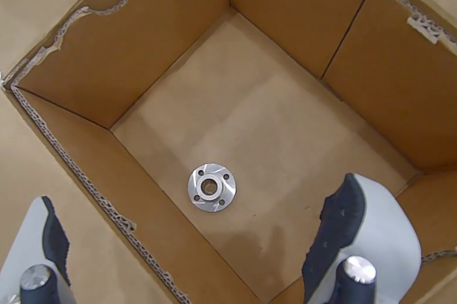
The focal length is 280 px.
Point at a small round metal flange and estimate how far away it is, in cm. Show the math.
Position in the image: (212, 187)
Edge pixels: (212, 163), (212, 211)
Span in the image = 211 - 163 = 48 px
Real span ≈ 5.5 cm
Distance = focal length · real span / span in the image = 280 · 5.5 / 48 = 32.1 cm
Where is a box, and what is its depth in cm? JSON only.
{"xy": [293, 36], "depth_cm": 28.7}
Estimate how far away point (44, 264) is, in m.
0.084
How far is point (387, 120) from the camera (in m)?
0.267
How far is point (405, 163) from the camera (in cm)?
29.0
